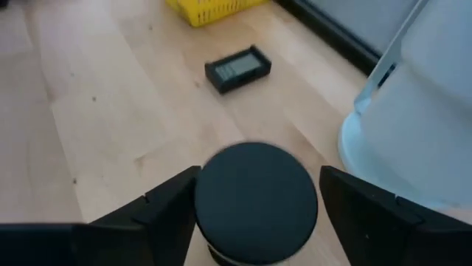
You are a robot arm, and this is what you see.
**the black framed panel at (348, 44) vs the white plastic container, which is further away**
The black framed panel.

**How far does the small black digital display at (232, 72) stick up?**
0.016m.

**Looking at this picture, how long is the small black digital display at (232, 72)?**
0.065m.

